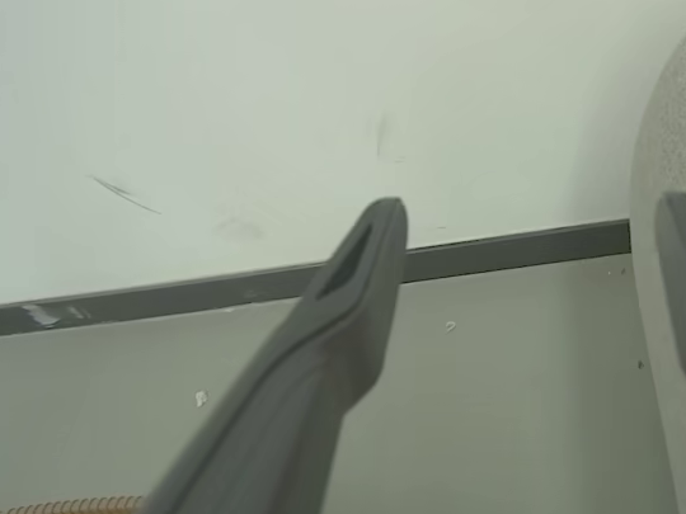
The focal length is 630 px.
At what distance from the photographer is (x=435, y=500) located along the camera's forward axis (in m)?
0.50

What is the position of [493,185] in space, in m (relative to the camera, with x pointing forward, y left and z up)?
(0.542, -0.131, 0.062)

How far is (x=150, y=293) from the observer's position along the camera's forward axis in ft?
2.44

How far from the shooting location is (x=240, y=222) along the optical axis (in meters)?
0.63

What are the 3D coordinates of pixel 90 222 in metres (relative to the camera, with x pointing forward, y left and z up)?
(0.668, 0.235, 0.035)

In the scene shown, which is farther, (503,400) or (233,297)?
(233,297)

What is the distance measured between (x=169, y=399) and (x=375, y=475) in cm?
24.0

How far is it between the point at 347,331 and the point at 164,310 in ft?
2.29

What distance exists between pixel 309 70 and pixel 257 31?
4.6 centimetres

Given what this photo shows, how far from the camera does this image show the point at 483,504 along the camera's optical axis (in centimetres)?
48.5

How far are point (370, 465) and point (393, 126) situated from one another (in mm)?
279

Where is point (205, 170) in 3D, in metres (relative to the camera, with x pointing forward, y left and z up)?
(0.588, 0.117, 0.077)

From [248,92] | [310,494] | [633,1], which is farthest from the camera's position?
[248,92]

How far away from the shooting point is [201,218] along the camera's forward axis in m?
0.64

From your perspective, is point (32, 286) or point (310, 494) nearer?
point (310, 494)

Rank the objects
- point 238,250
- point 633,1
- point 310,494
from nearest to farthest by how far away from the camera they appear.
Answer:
point 310,494 → point 633,1 → point 238,250

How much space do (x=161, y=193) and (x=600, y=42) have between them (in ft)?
1.34

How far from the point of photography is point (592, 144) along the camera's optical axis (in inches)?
19.08

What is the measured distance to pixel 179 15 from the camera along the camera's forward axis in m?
0.47

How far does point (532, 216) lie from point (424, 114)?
150 millimetres

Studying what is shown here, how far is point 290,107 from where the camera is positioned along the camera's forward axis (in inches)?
20.25

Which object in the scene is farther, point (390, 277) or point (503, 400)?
point (503, 400)

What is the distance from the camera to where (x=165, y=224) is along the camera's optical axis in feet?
2.15
